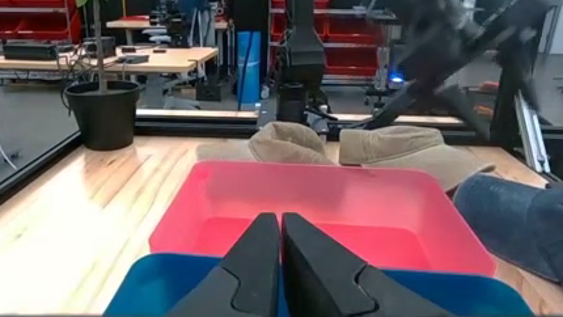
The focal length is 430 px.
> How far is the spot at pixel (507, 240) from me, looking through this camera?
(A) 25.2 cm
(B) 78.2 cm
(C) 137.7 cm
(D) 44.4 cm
D
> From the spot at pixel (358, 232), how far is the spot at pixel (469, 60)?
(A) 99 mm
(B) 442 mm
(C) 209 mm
C
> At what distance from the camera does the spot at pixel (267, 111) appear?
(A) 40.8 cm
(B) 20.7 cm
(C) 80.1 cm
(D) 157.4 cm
C
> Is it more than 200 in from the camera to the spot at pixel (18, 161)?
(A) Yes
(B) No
B
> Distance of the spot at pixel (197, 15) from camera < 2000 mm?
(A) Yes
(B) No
B
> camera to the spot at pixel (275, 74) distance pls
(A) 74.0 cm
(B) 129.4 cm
A
